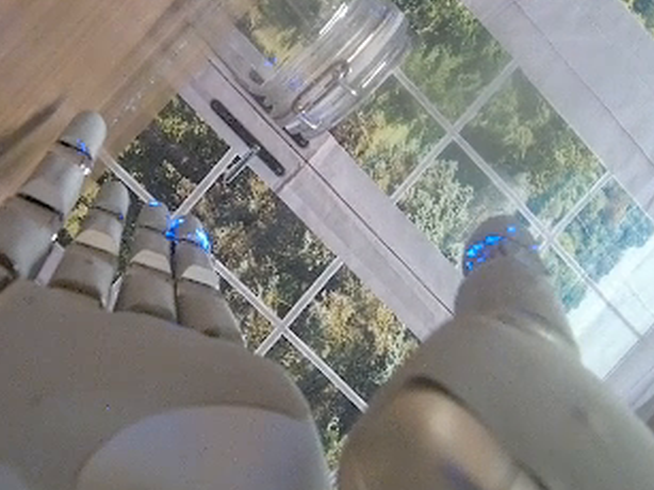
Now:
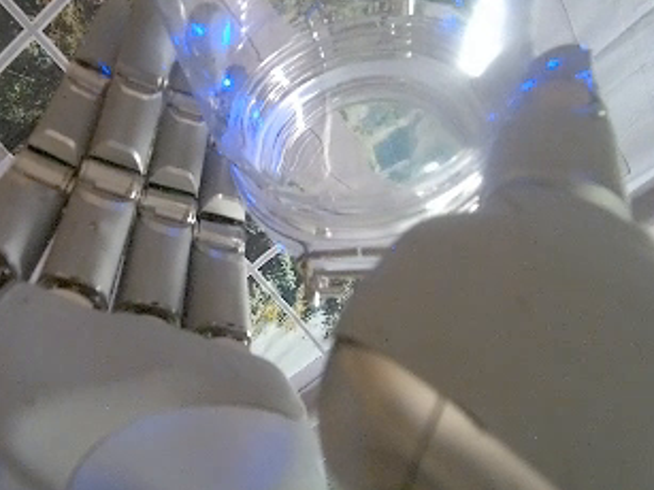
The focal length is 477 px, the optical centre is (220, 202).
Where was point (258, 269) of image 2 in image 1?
hidden
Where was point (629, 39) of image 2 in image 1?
out of view
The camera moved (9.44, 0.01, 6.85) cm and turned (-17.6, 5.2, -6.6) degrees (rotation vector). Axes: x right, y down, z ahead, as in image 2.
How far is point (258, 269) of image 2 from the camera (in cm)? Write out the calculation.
Same point in image 1: hidden, so can't triangulate
Depth ~ 67.8 cm
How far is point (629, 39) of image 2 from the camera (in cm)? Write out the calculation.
Same point in image 1: out of view, so can't triangulate
Depth ~ 60.0 cm
